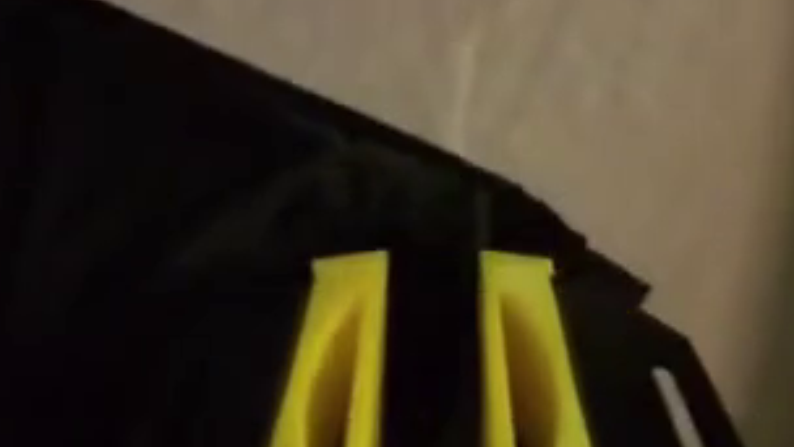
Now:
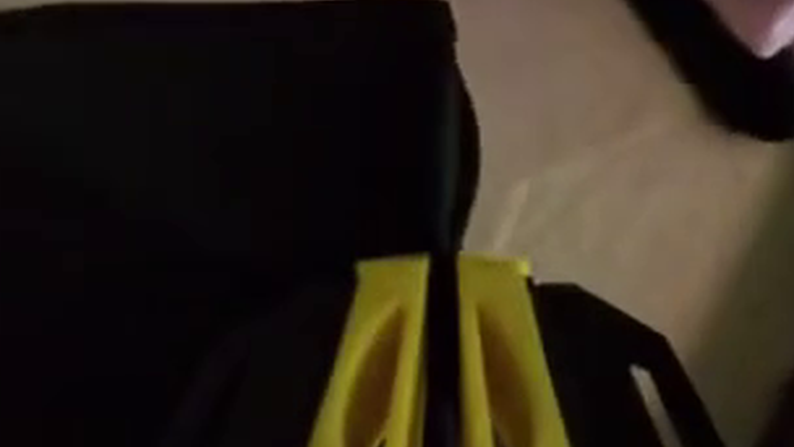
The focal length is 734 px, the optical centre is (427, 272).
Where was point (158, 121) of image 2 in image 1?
out of view
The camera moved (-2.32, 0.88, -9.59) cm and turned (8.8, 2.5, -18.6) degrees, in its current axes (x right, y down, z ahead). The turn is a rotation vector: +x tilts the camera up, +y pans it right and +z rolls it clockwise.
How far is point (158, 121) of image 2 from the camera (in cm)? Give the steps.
Same point in image 1: out of view, so can't triangulate
Depth by eye ≈ 27.2 cm
